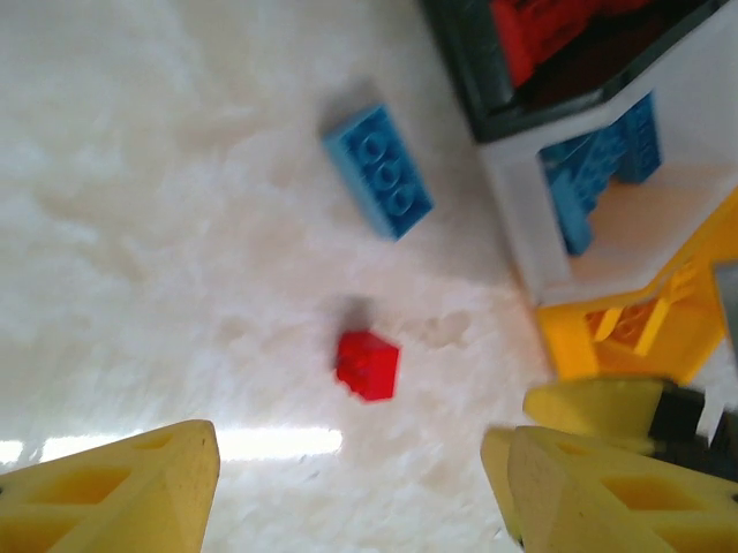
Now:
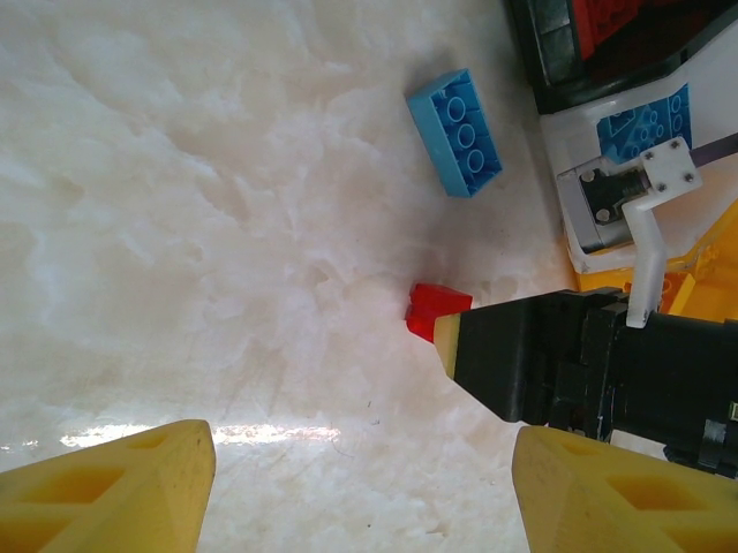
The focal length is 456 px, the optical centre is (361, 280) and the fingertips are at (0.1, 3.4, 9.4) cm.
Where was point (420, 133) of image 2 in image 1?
[340, 172]
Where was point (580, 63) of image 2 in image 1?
[514, 90]
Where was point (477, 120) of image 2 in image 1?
[401, 157]
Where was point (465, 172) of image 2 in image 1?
[390, 213]
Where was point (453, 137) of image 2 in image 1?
[373, 178]
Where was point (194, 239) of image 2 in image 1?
[79, 307]
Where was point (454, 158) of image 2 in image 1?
[376, 200]
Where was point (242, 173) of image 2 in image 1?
[130, 233]
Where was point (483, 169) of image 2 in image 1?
[412, 208]
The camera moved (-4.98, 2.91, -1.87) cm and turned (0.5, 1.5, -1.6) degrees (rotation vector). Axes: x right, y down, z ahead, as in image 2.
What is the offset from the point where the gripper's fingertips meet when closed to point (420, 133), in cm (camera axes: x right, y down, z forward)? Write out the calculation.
Same point in image 1: (340, 172)
Lens distortion: small
Without the rotation = (340, 172) rotated by (-0.5, -1.5, 1.6) degrees = (331, 175)
Shift in x = 331 − 420 = -89 px
Pixels from centre = 331 − 361 = -30 px
Depth = (focal length × move right − pixels from centre × move ahead) / shift = (456 × (-4.98) − (-30) × (-1.87)) / (-89) = (-2270.88 − 56.1) / (-89) = -2326.98 / (-89) = 26.1 cm
Right of the camera = (x − centre x) × depth / focal length = (420 − 361) × 26.1 / 456 = 3.4 cm
Down from the camera = (y − centre y) × depth / focal length = (133 − 280) × 26.1 / 456 = -8.4 cm
Offset = (right, down, depth) − fingertips = (3.4, -8.4, 26.1) − (0.1, 3.4, 9.4) = (3.3, -11.8, 16.7) cm
Is that point where the fingertips would close? no
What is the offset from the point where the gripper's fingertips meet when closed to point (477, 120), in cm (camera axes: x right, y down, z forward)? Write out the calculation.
Same point in image 1: (401, 157)
Lens distortion: small
Without the rotation = (401, 157) rotated by (-0.5, -1.5, 1.6) degrees = (392, 162)
Shift in x = 392 − 477 = -85 px
Pixels from centre = 392 − 361 = 31 px
Depth = (focal length × move right − pixels from centre × move ahead) / shift = (456 × (-4.98) − 31 × (-1.87)) / (-85) = (-2270.88 − (-57.97)) / (-85) = -2212.91 / (-85) = 26.0 cm
Right of the camera = (x − centre x) × depth / focal length = (477 − 361) × 26.0 / 456 = 6.6 cm
Down from the camera = (y − centre y) × depth / focal length = (120 − 280) × 26.0 / 456 = -9.1 cm
Offset = (right, down, depth) − fingertips = (6.6, -9.1, 26.0) − (0.1, 3.4, 9.4) = (6.5, -12.5, 16.6) cm
Is that point where the fingertips would close? no
